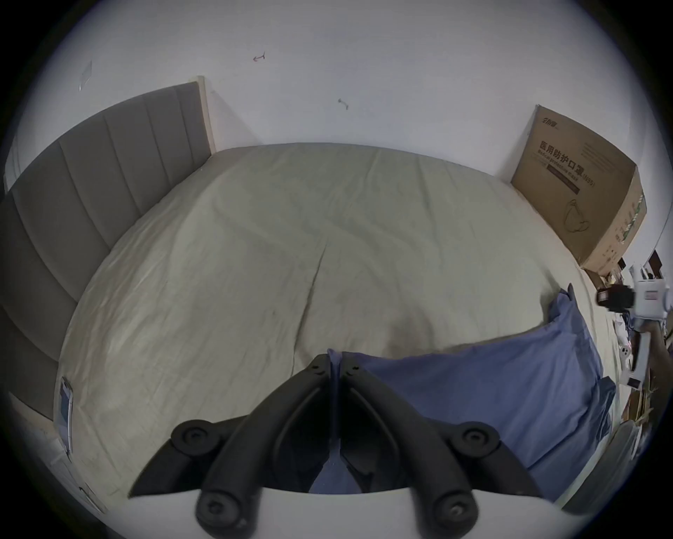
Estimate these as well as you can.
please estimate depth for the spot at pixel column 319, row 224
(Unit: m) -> Close to 0.333 metres.
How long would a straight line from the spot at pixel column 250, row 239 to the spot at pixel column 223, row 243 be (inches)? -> Around 1.9 inches, point to point.
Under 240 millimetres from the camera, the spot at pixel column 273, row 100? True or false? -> False.
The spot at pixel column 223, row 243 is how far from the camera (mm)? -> About 297 millimetres.
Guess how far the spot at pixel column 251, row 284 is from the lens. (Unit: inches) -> Approximately 9.8 inches.
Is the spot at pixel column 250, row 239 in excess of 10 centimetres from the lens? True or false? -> True.
